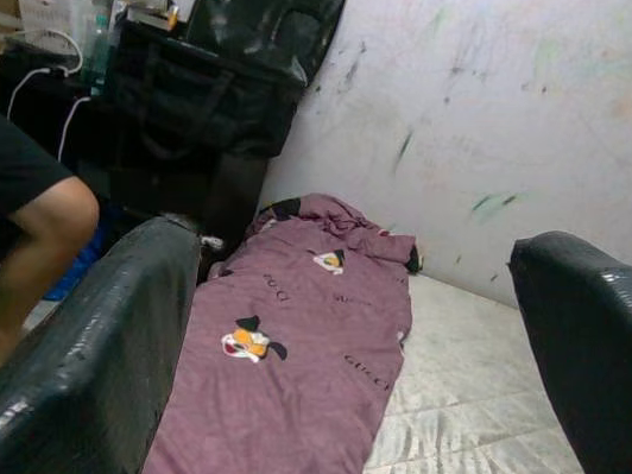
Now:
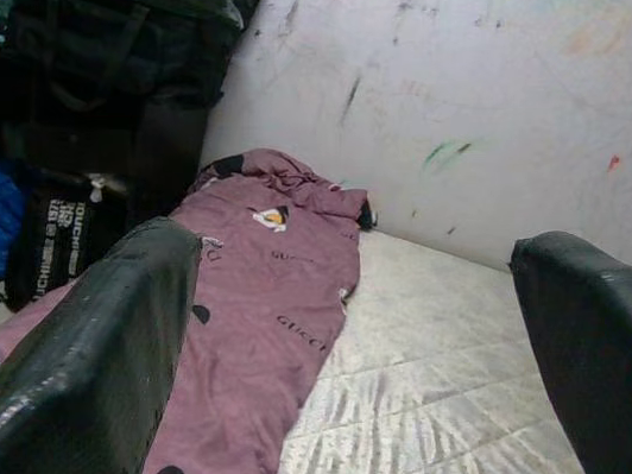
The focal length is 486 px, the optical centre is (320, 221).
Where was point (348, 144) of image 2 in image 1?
[398, 192]
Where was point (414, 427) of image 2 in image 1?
[473, 465]
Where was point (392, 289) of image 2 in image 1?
[442, 333]
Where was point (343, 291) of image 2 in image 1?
[401, 334]
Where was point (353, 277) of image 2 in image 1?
[407, 320]
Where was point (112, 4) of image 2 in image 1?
[201, 69]
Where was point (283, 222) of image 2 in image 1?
[340, 265]
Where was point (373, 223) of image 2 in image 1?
[419, 268]
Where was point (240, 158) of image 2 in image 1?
[297, 202]
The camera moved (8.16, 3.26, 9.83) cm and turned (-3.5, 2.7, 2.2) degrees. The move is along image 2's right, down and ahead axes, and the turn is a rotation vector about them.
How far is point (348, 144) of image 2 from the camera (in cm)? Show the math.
Same point in image 1: (398, 192)
Lens distortion: small
Corrected for the turn = (398, 192) rotated by (3.5, -2.7, -2.2) degrees = (373, 160)
Parallax in x = 373 - 348 = 25 px
Pixels from centre = 373 - 320 = 53 px
Depth = (focal length * move right - pixels from centre * move ahead) / parallax = (486 * 8.16 - 53 * 9.83) / 25 = (3965.76 - 520.99) / 25 = 3444.77 / 25 = 137.8 cm
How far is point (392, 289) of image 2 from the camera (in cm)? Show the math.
Same point in image 1: (442, 333)
Lens distortion: small
Corrected for the turn = (442, 333) rotated by (3.5, -2.7, -2.2) degrees = (420, 297)
Parallax in x = 420 - 392 = 28 px
Pixels from centre = 420 - 320 = 100 px
Depth = (focal length * move right - pixels from centre * move ahead) / parallax = (486 * 8.16 - 100 * 9.83) / 28 = (3965.76 - 983) / 28 = 2982.76 / 28 = 106.5 cm
